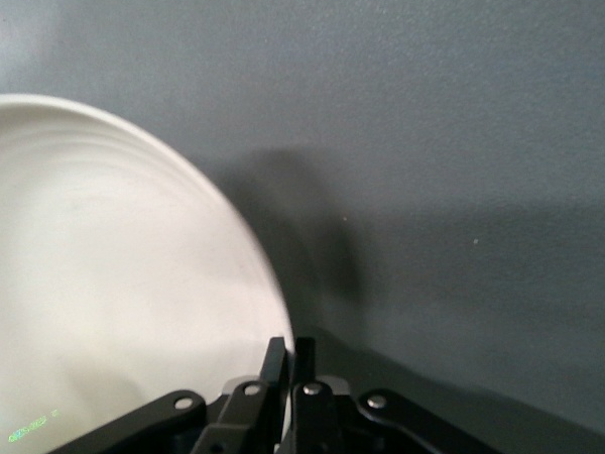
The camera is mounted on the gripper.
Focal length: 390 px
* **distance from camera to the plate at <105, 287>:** 199 millimetres
